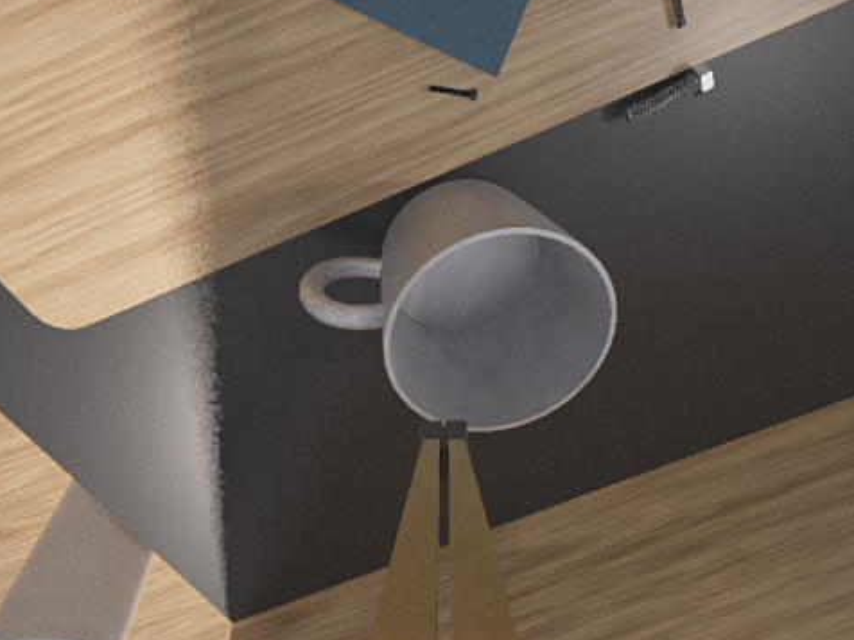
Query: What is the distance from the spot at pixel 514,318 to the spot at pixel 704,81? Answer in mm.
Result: Approximately 148 millimeters
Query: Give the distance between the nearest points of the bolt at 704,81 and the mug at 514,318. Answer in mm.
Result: Approximately 63 millimeters
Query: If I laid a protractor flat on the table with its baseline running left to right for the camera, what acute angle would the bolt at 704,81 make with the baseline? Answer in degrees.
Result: Approximately 25 deg
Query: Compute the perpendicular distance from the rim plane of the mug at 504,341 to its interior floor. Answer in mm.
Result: Approximately 77 millimeters
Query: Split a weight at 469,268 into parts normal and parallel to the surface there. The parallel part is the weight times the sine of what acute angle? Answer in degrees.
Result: Approximately 0 deg
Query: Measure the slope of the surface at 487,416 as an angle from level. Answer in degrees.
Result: Approximately 88 deg
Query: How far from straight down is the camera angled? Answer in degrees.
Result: Approximately 32 deg
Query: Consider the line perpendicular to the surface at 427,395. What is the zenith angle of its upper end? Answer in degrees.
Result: Approximately 88 deg
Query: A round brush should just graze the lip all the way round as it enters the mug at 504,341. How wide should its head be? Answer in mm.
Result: Approximately 93 millimeters
